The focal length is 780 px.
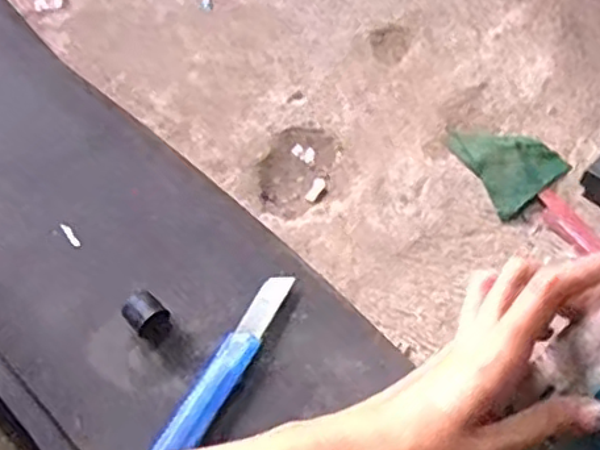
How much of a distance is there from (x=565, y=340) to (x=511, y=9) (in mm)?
470

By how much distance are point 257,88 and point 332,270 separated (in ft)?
0.616

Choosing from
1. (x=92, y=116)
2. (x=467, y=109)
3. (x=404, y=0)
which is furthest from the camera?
(x=404, y=0)

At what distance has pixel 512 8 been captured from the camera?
70.3cm

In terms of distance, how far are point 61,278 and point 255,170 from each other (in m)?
0.183

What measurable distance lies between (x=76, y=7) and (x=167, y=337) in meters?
0.392

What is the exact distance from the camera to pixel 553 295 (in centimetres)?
29.7

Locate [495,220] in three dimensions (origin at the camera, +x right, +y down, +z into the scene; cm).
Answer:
(15.4, -0.4, 60.4)

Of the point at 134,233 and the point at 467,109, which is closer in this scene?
the point at 134,233

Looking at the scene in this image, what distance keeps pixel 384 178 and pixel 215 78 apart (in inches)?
7.21

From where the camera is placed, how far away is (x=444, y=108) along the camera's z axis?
65.3 centimetres

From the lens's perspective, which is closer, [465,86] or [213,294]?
[213,294]

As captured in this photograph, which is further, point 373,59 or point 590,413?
point 373,59

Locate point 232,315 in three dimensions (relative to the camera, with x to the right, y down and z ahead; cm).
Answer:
(-4.4, 6.0, 52.0)

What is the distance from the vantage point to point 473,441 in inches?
11.54

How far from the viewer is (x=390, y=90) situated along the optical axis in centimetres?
67.5

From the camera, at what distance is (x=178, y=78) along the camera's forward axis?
0.701 m

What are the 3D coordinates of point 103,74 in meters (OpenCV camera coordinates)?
(-0.170, -0.131, 0.698)

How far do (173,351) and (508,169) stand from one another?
0.296 meters

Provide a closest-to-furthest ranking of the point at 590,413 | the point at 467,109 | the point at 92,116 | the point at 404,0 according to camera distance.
the point at 590,413, the point at 92,116, the point at 467,109, the point at 404,0

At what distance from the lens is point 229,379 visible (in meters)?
0.498

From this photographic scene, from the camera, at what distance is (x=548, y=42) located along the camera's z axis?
2.229ft

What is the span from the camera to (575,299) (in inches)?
11.85
